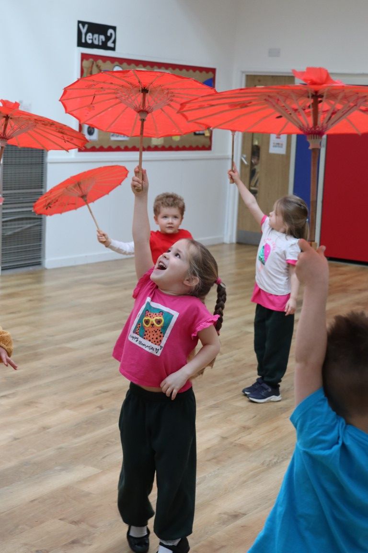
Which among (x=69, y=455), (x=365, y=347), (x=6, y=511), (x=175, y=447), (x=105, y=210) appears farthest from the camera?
(x=105, y=210)

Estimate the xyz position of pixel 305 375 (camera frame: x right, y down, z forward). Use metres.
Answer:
(0.21, 0.17, 1.26)

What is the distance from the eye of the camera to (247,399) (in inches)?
163

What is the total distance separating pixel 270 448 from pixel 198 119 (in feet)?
6.16

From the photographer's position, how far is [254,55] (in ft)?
31.8

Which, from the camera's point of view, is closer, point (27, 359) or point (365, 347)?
point (365, 347)

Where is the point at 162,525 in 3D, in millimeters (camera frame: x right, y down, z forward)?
(-67, 784, 2312)

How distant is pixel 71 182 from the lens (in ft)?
11.6

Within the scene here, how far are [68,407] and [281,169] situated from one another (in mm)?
6462

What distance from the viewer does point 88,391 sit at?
4125 mm

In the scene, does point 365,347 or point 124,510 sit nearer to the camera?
point 365,347

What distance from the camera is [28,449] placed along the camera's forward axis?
332cm

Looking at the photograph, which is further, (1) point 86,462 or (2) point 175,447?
(1) point 86,462

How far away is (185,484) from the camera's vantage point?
2.33 m

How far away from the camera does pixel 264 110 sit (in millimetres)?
2221

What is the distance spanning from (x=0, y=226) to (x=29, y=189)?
1.77 ft

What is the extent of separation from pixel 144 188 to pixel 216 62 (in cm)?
765

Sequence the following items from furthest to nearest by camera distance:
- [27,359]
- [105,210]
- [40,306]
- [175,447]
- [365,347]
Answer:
[105,210]
[40,306]
[27,359]
[175,447]
[365,347]

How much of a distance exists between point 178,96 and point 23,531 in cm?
167

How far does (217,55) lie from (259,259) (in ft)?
20.5

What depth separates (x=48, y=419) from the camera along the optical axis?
12.1ft

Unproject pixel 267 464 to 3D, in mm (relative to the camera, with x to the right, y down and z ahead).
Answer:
(374, 840, 3279)

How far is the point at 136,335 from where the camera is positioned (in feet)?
7.50
